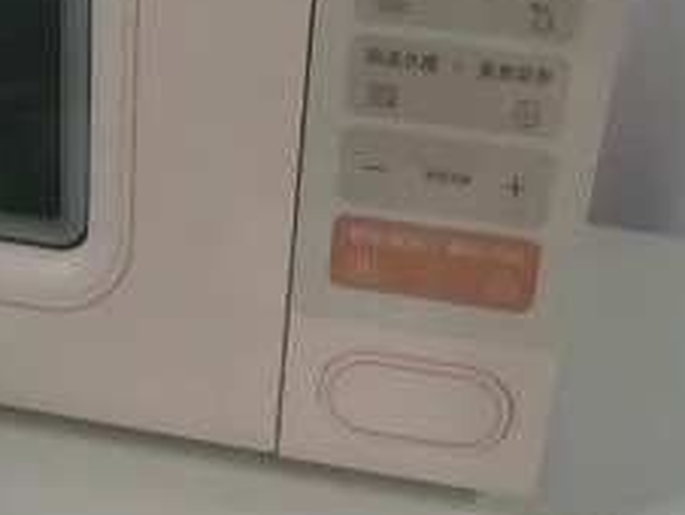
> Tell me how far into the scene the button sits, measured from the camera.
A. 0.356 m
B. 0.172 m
A.
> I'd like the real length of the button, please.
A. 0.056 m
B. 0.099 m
A.
